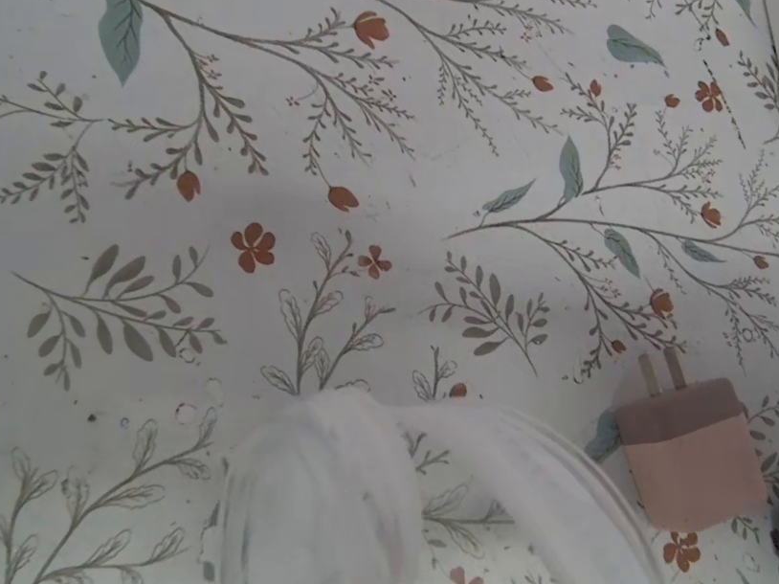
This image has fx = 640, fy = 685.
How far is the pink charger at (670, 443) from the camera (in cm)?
25.4
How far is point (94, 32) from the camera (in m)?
0.228
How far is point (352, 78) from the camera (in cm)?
25.2
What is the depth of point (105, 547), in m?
0.192
